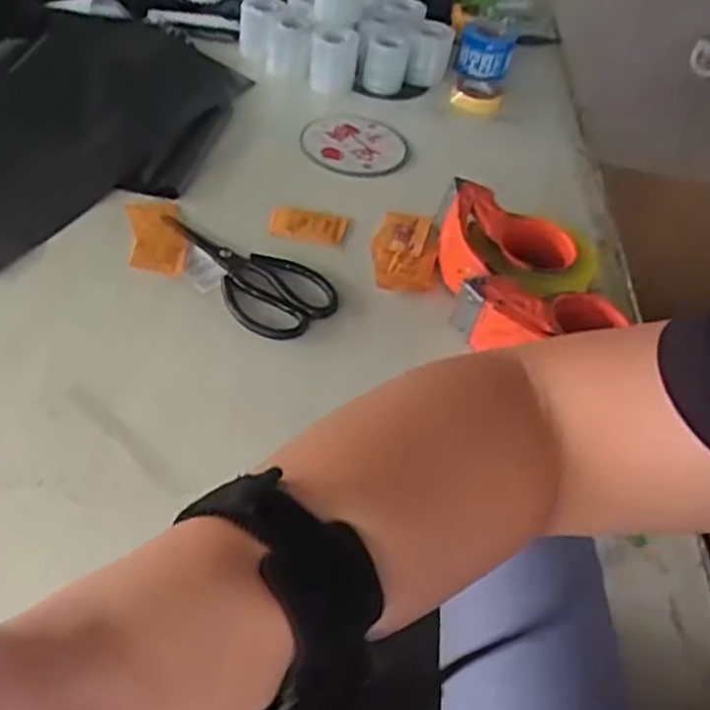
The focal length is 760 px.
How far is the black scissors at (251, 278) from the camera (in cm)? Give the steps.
Opposite edges: (166, 222), (329, 281)
True size across the view: about 17.9 cm
Size in pixels = sqrt((329 - 166)^2 + (281 - 222)^2) = 173 px
Depth = focal length * true size / size in pixels = 760 * 17.9 / 173 = 78.6 cm
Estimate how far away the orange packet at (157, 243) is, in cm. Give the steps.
Opposite edges: (163, 201), (163, 275)
True size across the view: about 7.9 cm
Size in pixels = 275 - 201 = 74 px
Depth = focal length * true size / size in pixels = 760 * 7.9 / 74 = 81.1 cm
